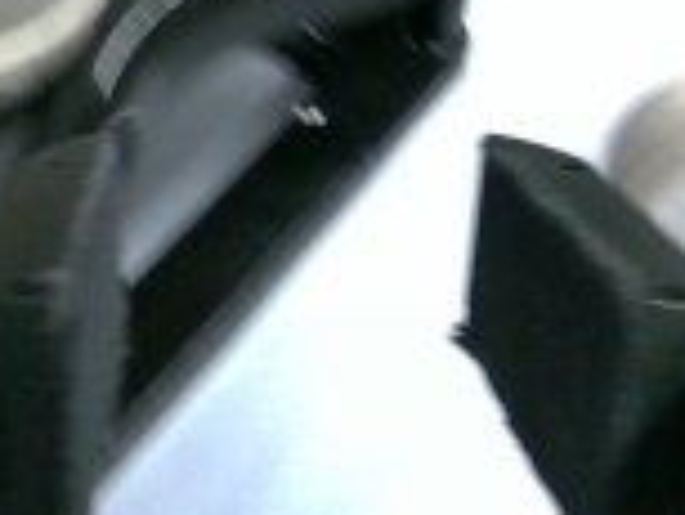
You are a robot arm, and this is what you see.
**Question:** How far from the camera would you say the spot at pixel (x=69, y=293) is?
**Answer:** 7.5 cm.

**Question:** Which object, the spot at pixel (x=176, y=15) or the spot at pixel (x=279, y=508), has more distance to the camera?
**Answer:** The spot at pixel (x=279, y=508).

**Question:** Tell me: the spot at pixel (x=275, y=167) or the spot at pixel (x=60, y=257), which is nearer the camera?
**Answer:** The spot at pixel (x=60, y=257).

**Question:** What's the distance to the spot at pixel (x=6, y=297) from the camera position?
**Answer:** 7.2 cm.

